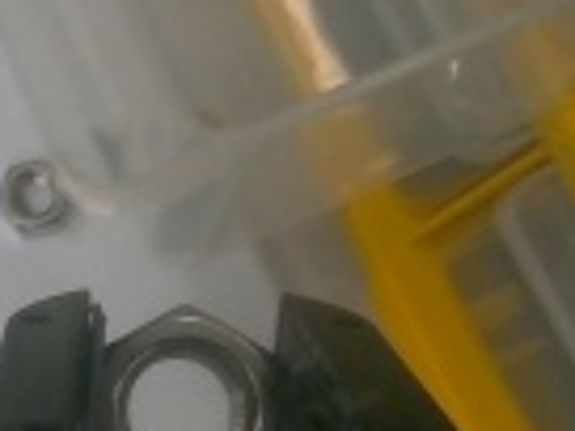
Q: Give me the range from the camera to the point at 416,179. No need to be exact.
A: The camera is 26 centimetres from the point at 416,179.
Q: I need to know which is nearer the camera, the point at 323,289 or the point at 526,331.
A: Closer: the point at 526,331
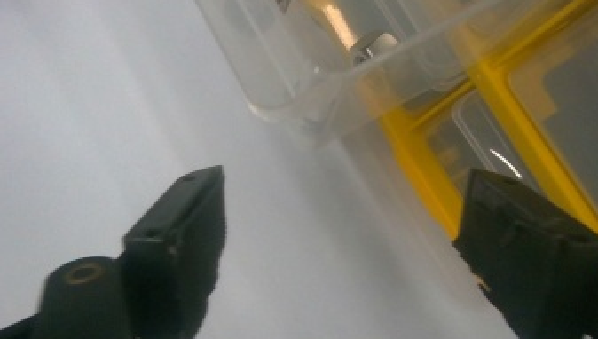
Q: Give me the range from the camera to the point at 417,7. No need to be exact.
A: The camera is 17 centimetres from the point at 417,7.
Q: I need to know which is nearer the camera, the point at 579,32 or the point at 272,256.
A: Closer: the point at 579,32
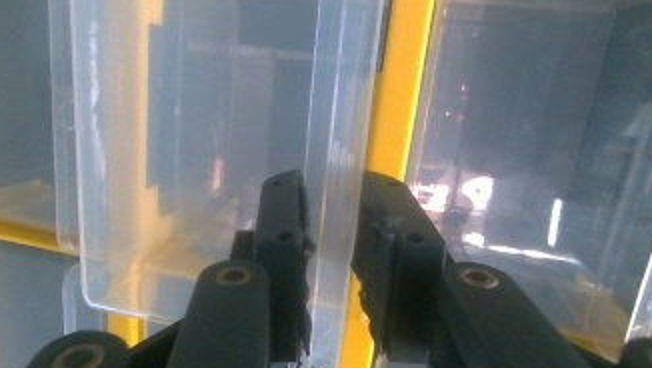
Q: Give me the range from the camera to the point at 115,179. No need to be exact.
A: The camera is 15 centimetres from the point at 115,179.
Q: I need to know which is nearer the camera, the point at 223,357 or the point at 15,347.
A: Closer: the point at 223,357
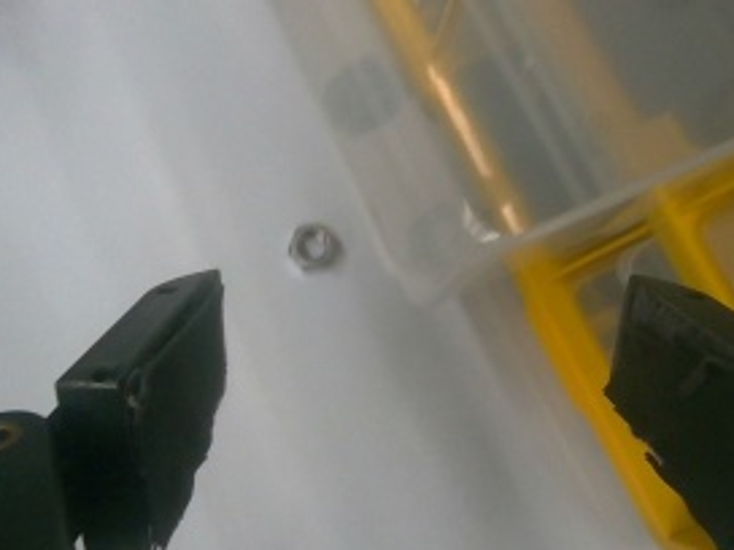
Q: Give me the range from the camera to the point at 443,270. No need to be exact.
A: The camera is 29 centimetres from the point at 443,270.
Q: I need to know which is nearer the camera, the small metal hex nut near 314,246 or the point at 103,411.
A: Closer: the point at 103,411
